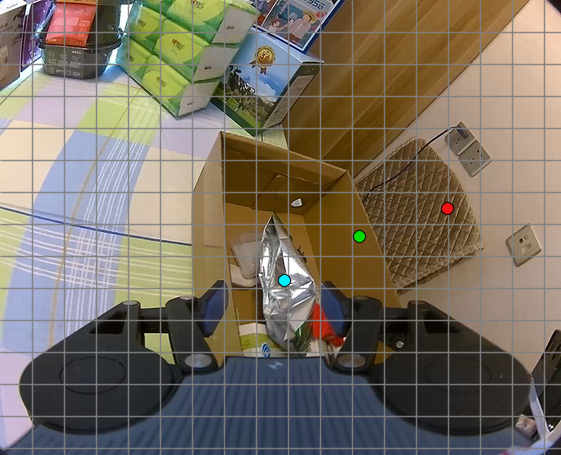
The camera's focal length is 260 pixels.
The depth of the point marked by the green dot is 36 cm.
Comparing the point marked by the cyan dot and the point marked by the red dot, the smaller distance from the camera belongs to the point marked by the cyan dot.
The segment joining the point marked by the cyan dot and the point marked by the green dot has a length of 14 cm.
